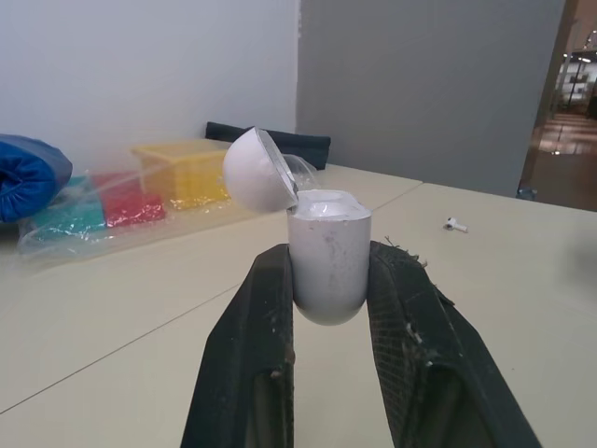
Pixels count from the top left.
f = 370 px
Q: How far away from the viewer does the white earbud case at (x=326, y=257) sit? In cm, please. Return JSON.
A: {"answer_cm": 8}
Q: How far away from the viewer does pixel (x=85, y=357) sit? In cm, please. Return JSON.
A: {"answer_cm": 24}
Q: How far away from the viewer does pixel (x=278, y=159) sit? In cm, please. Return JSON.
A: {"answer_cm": 9}
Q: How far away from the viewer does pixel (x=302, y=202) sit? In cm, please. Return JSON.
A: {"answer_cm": 9}
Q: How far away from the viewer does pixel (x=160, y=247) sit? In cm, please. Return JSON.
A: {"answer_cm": 41}
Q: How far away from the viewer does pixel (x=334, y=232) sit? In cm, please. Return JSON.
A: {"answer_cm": 8}
